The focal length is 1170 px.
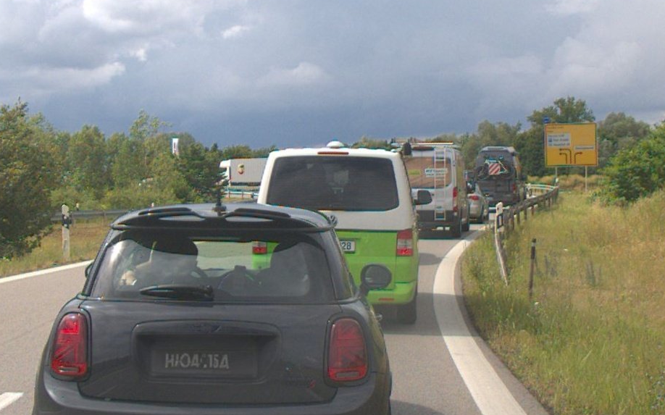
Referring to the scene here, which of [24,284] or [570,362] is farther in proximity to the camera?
[24,284]

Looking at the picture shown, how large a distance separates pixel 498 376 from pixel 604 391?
1.40 m

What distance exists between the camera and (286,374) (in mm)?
5135

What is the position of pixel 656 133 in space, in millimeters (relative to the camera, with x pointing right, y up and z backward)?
(20387, 4467, -75226)

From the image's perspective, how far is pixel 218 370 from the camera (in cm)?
542

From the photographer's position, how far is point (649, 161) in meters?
69.8

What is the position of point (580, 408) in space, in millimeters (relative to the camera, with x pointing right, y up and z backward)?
(1753, -1356, -8462)

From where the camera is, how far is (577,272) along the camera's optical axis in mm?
20564

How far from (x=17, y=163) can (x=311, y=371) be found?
30001 mm

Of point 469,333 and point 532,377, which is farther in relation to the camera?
point 469,333

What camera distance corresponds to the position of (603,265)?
2206cm

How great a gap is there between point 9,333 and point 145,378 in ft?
24.2

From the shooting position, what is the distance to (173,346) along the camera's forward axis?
208 inches

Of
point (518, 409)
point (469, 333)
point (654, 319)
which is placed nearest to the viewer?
point (518, 409)

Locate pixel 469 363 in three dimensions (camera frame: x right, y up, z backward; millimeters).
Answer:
(1190, -1309, -10385)

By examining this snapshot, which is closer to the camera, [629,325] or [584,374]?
[584,374]

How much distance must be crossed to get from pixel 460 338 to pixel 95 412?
7332 millimetres

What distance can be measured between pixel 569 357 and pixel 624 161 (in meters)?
63.5

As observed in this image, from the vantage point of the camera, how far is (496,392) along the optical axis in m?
9.27

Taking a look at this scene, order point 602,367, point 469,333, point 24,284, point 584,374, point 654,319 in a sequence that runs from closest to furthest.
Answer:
1. point 584,374
2. point 602,367
3. point 469,333
4. point 654,319
5. point 24,284

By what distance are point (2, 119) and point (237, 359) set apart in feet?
93.5

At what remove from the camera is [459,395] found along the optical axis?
8788 millimetres

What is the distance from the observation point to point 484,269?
750 inches
